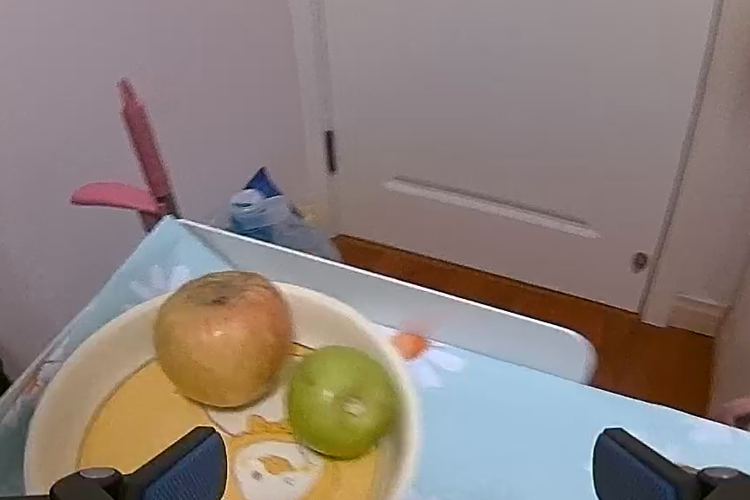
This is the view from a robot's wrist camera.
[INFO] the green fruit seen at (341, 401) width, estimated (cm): 5
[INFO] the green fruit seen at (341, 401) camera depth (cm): 29
